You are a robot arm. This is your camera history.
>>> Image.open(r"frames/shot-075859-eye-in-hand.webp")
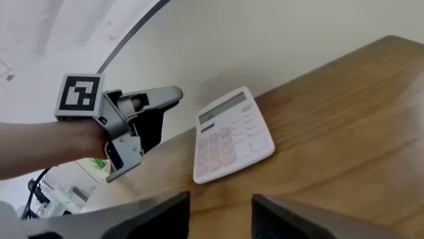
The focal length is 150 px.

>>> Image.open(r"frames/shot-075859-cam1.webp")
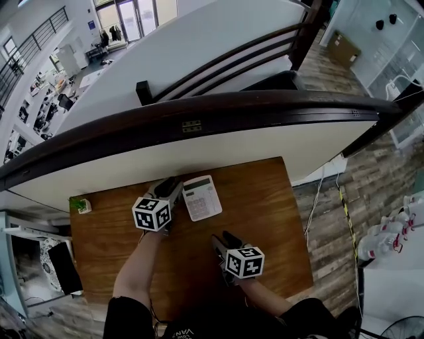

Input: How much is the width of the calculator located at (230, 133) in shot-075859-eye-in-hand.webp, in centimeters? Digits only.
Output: 12.1
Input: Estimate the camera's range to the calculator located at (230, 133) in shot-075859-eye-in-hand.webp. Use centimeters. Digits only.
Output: 22.9
